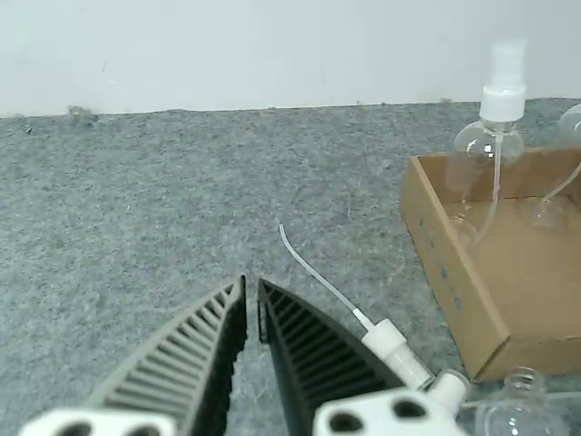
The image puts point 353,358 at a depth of 3.7 inches.
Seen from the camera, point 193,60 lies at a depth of 16.2 inches.
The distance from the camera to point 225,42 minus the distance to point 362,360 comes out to 12.1 inches.
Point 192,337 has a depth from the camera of 3.9 inches.
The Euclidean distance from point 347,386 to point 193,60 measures 15.6 inches.
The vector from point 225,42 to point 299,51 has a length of 2.8 inches.
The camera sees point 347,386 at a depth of 3.4 inches.
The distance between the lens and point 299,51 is 16.0 inches.
